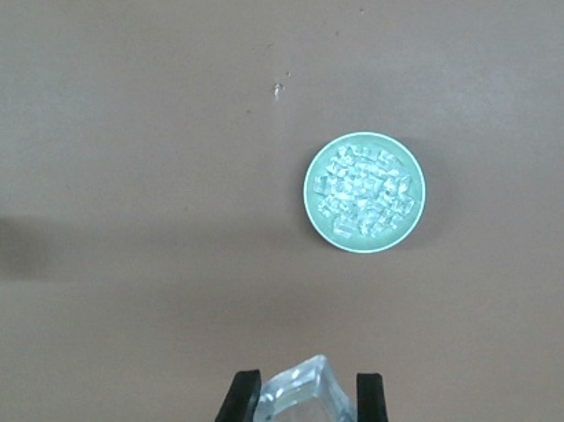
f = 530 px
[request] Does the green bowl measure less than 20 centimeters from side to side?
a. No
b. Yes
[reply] b. Yes
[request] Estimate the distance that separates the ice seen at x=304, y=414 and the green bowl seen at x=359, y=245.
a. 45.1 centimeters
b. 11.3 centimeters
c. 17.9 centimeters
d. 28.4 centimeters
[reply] a. 45.1 centimeters
